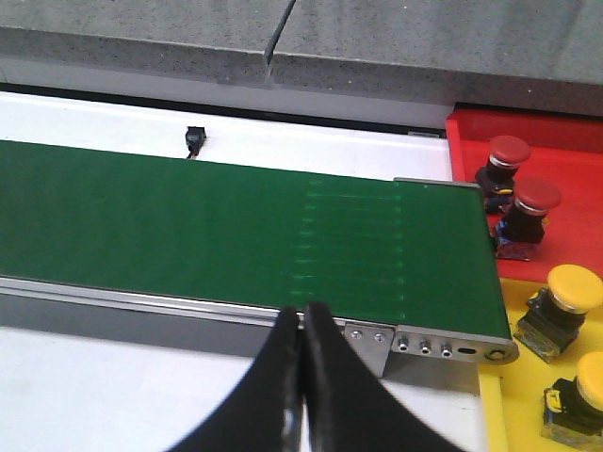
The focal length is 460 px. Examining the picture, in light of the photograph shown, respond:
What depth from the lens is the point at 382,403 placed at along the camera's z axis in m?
0.07

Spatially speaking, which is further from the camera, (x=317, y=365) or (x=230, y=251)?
(x=230, y=251)

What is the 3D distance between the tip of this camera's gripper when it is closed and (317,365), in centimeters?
3.2

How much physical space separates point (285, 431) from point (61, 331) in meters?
0.37

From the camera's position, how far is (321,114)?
58.6 centimetres

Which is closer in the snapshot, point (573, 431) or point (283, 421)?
point (283, 421)

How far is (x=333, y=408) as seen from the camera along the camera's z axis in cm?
7.0

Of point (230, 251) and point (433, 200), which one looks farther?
point (433, 200)

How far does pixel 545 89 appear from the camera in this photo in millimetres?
501

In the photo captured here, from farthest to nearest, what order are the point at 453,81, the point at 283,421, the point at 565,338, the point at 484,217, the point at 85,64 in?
the point at 85,64
the point at 453,81
the point at 484,217
the point at 565,338
the point at 283,421

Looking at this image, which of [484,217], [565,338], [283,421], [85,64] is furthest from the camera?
[85,64]

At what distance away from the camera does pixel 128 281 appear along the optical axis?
1.093 ft

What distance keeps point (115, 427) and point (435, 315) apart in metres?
0.24

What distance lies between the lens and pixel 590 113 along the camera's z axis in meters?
0.51

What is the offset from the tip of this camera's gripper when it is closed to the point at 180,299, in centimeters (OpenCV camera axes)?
(-8.5, 2.7, 20.7)

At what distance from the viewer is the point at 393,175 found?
524 mm

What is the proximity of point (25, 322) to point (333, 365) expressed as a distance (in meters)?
0.37

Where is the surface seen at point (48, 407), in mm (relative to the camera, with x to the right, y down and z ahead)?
(-182, 140, 341)

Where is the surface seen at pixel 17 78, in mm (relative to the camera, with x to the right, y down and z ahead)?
(-375, -182, 624)

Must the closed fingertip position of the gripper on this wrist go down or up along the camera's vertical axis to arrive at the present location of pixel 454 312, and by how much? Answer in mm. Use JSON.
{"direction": "down", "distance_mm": 34}

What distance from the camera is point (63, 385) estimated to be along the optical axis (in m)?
0.35

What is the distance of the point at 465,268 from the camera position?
1.133ft

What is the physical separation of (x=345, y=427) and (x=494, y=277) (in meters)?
0.31

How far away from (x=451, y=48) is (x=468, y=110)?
73 mm

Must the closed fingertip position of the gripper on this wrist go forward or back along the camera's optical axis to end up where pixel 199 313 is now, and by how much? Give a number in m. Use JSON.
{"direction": "forward", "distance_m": 0.211}

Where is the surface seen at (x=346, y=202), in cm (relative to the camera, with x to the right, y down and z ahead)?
(4.0, -1.0, 39.1)

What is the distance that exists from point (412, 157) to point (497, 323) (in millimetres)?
273
